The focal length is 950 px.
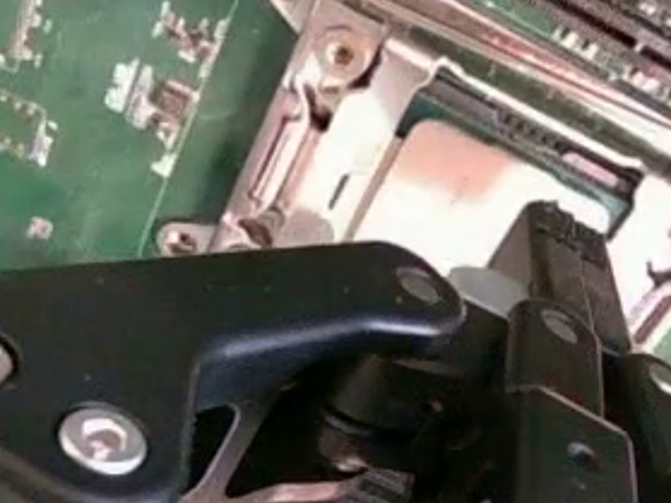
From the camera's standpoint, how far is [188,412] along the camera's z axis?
0.272 feet

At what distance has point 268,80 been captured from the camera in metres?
0.17

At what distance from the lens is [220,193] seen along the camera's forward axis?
0.598 ft

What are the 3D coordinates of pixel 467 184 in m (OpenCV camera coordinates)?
(0.023, -0.011, 0.163)

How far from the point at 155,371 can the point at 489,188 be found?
0.297 feet

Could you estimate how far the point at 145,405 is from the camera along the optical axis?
8.1cm

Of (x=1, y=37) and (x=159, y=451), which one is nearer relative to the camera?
(x=159, y=451)

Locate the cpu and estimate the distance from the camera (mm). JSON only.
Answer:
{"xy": [422, 179], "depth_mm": 164}

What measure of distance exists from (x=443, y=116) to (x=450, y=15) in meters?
0.02

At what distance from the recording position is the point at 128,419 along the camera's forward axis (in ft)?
0.26

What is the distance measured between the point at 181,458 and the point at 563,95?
10.4 cm

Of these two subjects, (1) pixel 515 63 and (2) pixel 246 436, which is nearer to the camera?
(2) pixel 246 436

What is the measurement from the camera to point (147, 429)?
0.08m

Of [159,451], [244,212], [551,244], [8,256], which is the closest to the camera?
[159,451]

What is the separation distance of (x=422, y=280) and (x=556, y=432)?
0.03m

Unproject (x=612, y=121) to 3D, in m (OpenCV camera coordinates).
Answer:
(0.047, -0.022, 0.160)

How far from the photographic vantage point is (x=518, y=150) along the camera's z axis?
0.16 m

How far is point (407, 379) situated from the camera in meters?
0.11
